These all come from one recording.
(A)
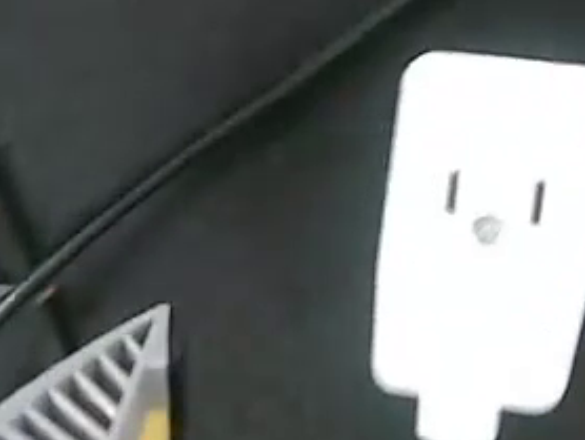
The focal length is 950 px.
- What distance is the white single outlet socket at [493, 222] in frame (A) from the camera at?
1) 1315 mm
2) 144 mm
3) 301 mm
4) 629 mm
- 2
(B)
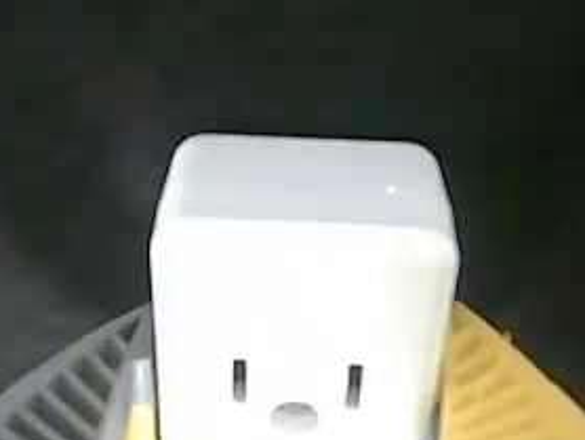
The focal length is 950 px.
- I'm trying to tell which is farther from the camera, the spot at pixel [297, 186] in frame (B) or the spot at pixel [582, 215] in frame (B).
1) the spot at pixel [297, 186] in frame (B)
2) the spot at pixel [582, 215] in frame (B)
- 2
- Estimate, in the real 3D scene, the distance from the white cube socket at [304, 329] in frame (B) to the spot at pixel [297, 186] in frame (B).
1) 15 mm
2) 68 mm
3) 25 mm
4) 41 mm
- 1
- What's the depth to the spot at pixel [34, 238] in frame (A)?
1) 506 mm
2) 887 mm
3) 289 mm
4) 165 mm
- 4
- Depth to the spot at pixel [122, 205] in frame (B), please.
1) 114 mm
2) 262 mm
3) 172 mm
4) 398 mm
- 1
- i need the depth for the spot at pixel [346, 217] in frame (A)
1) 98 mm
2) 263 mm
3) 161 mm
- 3
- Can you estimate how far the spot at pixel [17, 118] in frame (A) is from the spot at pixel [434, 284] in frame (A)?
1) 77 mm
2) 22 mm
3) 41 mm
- 1
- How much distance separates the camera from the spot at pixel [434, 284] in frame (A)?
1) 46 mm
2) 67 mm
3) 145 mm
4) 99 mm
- 3
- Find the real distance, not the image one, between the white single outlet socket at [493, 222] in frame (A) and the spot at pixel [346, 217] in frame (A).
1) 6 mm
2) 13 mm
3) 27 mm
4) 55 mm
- 3
